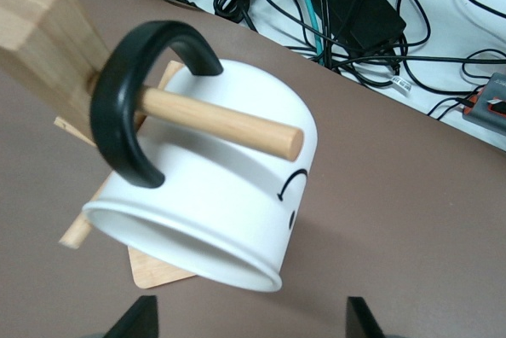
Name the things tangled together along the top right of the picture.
Black cables

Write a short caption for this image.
White mug hanging on a wooden rack

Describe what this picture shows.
A white mug with a black handle hangs upside down on a wooden peg rack above a brown surface, with tangled cables at the top right and the dark tips of a gripper at the bottom edge.

Could you tell me how far to the left or right the cup at column 218, row 212 is from the fingers? Reply in plain English.
With respect to the gripper tips, the lateral displacement of the cup at column 218, row 212 is 0.9 centimetres to the left.

vertical distance from gripper axis to the wooden peg at column 218, row 122 (end-effector frame)? Reply in plain English.
In the tool frame, the up-or-down offset from the tool line to the wooden peg at column 218, row 122 is 8.8 centimetres up.

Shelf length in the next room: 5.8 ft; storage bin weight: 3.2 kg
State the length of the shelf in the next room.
5.8 ft

